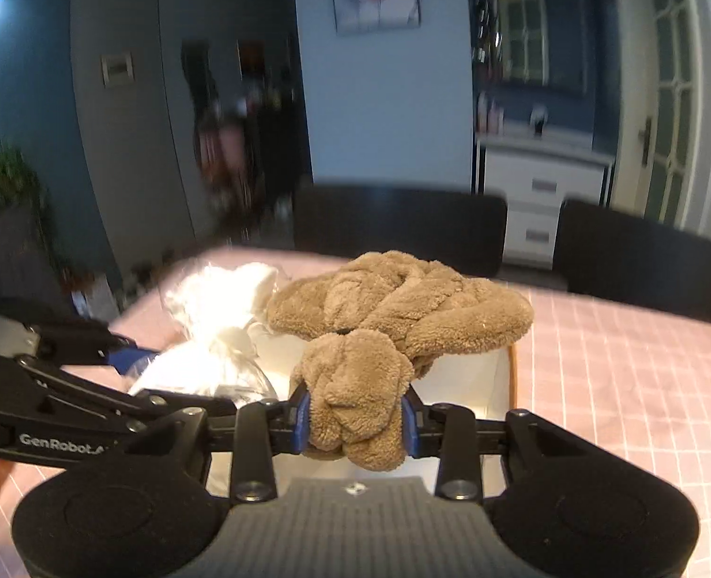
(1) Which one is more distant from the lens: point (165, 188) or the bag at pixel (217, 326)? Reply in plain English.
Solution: It's point (165, 188).
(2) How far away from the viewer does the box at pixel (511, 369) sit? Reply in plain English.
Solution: Looks like 24 centimeters.
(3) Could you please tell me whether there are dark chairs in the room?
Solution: Yes, there are
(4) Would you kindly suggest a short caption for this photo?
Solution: Robot gripper at work over a dining table
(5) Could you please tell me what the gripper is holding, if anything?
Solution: A fluffy brown cloth item
